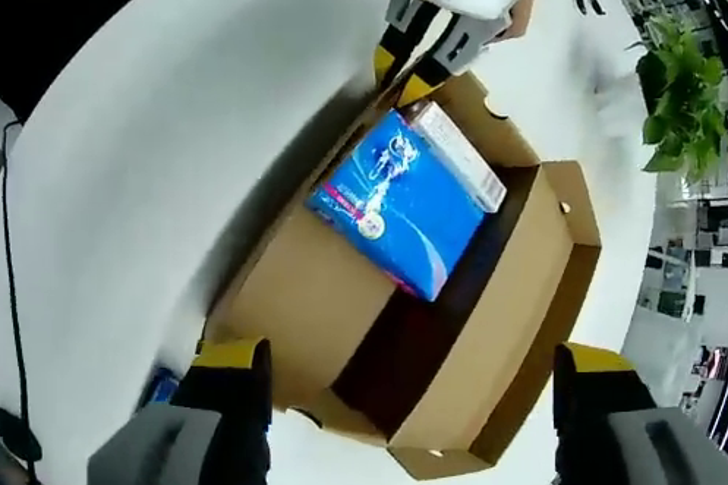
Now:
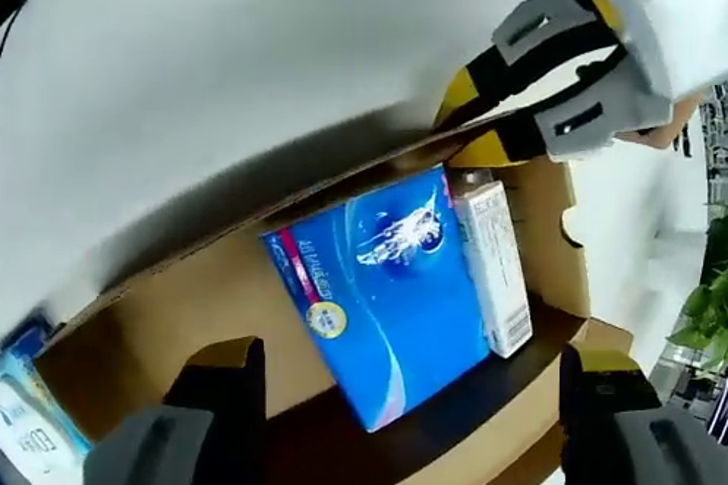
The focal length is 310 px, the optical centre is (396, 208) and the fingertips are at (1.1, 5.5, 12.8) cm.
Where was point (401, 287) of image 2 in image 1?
[406, 188]
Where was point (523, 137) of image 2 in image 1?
[432, 70]
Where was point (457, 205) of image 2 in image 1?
[414, 127]
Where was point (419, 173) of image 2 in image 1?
[383, 118]
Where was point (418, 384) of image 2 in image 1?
[448, 249]
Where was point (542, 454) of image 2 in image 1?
[577, 268]
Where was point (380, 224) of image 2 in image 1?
[375, 156]
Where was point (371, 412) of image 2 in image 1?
[426, 282]
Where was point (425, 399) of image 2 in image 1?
[458, 258]
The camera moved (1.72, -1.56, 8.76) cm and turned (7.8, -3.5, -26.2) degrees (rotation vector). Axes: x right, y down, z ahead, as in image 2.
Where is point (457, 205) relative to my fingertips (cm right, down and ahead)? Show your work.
In image 1: (414, 127)
Lens distortion: too large to triangulate
Depth ~ 16.2 cm
Right of the camera = (x - centre x) * depth / focal length = (457 - 396) * 16.2 / 310 = 3.2 cm
Down from the camera = (y - centre y) * depth / focal length = (205 - 208) * 16.2 / 310 = -0.2 cm
From the fingertips = (right, down, depth) - fingertips = (3.2, -0.2, 16.2) - (1.1, 5.5, 12.8) = (2.1, -5.7, 3.4) cm
Between the fingers? no
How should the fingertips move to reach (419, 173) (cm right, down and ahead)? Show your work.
In image 1: (383, 118)
Lens distortion: too large to triangulate
Depth ~ 15.1 cm
Right of the camera = (x - centre x) * depth / focal length = (419 - 396) * 15.1 / 310 = 1.1 cm
Down from the camera = (y - centre y) * depth / focal length = (173 - 208) * 15.1 / 310 = -1.7 cm
From the fingertips = (right, down, depth) - fingertips = (1.1, -1.7, 15.1) - (1.1, 5.5, 12.8) = (0.0, -7.2, 2.3) cm
Between the fingers? no
